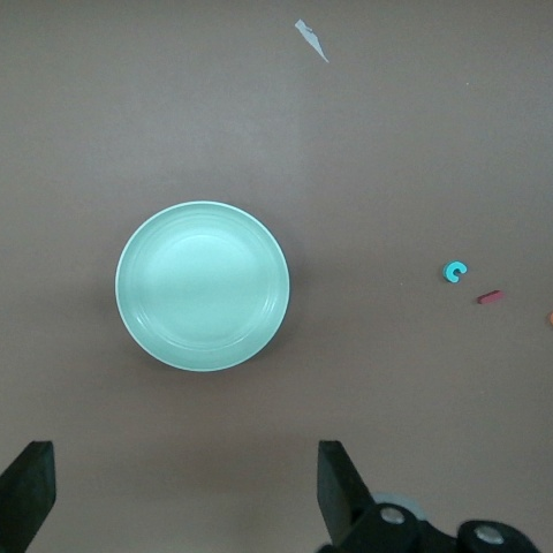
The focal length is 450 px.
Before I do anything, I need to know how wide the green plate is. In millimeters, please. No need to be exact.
About 199 mm.

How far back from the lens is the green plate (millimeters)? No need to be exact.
Close to 531 mm.

